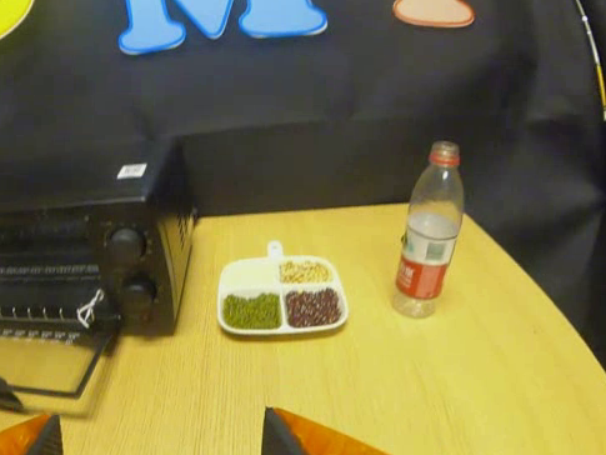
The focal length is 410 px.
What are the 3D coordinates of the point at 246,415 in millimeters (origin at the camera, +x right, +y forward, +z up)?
(-42, 344, -203)

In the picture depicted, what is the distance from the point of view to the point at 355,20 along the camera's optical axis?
606mm

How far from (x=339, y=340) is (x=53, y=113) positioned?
60.2 centimetres

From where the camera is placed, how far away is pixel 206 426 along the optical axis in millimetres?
325

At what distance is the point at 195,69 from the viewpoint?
1.931 ft

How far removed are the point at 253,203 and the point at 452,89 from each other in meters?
0.47

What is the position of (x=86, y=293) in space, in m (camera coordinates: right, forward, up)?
(-0.260, 0.428, -0.091)

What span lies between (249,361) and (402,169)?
0.50 meters

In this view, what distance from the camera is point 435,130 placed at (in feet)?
2.36

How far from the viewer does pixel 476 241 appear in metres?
0.69

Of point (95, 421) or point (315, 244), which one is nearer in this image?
point (95, 421)

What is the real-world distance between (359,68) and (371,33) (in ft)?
0.26

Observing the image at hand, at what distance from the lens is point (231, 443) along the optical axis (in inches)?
12.22

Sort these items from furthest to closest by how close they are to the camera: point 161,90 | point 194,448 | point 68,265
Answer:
point 161,90 > point 68,265 > point 194,448

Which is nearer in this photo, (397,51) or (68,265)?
(68,265)

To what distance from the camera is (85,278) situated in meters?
0.46

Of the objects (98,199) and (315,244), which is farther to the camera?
(315,244)

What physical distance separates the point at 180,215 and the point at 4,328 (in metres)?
0.28

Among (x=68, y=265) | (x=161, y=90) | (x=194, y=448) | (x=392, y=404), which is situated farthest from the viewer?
(x=161, y=90)

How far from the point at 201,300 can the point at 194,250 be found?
14.3cm

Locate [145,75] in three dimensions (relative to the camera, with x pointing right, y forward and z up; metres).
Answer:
(-0.235, 0.573, 0.287)

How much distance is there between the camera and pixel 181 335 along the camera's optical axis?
443mm

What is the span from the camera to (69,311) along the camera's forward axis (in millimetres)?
370
